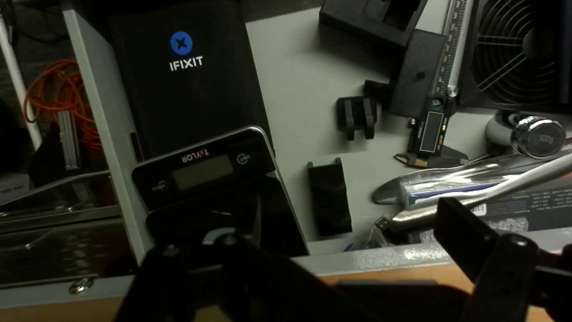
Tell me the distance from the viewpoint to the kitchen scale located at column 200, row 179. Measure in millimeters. Approximately 344 mm.
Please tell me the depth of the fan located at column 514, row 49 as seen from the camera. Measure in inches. Approximately 12.2 in.
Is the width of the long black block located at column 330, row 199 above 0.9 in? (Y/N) Y.
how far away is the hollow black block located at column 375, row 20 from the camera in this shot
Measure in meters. Approximately 0.287 m.
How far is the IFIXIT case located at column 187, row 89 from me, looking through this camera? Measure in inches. Approximately 12.9 in.
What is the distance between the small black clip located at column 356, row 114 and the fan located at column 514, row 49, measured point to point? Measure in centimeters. Approximately 15.6 cm.
